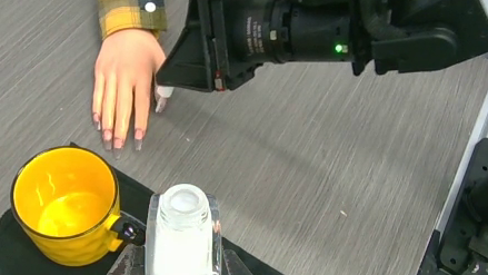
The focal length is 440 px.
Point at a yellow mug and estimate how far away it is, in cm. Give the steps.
Position in the image: (66, 189)
Edges: (42, 153), (99, 259)
Apparent size = √((99 − 42)² + (259 − 153)²) = 120 px
True size ≈ 10.9 cm
Depth = focal length × true size ÷ apparent size = 440 × 10.9 ÷ 120 = 40.0 cm
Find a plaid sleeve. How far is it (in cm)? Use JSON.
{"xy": [130, 0], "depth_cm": 53.1}
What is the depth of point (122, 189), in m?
0.461
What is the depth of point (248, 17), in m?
0.361
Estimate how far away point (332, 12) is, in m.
0.325
